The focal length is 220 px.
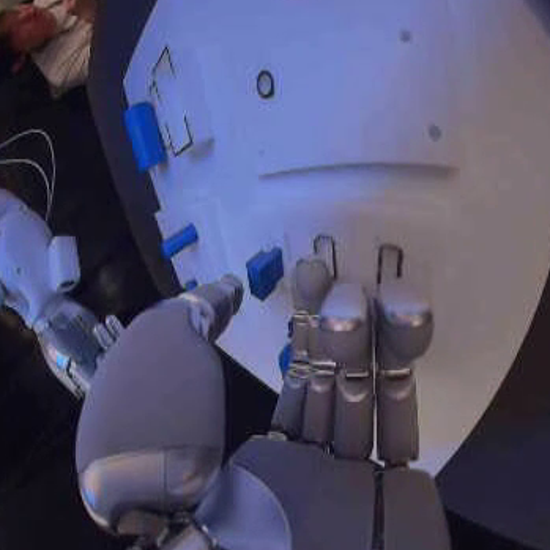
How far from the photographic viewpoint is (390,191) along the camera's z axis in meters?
0.086

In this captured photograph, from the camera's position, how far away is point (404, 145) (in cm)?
7.2

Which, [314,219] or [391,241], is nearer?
[391,241]

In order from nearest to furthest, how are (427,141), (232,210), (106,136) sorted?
1. (427,141)
2. (232,210)
3. (106,136)

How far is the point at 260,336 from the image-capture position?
23.1cm

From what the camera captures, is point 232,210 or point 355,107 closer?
point 355,107

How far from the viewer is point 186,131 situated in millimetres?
141

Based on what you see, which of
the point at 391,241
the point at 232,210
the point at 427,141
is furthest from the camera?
the point at 232,210

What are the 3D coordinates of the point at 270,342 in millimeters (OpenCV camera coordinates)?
(-5, 58, 223)

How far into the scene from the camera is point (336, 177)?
0.334 feet

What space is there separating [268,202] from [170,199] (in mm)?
171

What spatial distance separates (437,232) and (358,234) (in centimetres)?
3.9

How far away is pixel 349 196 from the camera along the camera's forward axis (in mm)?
101

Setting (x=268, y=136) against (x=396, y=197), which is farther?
(x=268, y=136)

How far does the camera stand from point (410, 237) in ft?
0.283

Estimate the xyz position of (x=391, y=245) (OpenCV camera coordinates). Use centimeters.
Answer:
(5.5, -1.3, 9.4)

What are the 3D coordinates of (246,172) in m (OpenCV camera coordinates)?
(-0.019, -0.058, 0.144)

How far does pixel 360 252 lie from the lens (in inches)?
4.24

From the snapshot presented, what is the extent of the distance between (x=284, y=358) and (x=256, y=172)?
133mm

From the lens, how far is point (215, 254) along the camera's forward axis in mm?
209

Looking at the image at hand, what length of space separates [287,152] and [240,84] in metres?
0.048

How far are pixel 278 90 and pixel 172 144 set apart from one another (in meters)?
0.112

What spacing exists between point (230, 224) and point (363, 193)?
0.382 ft
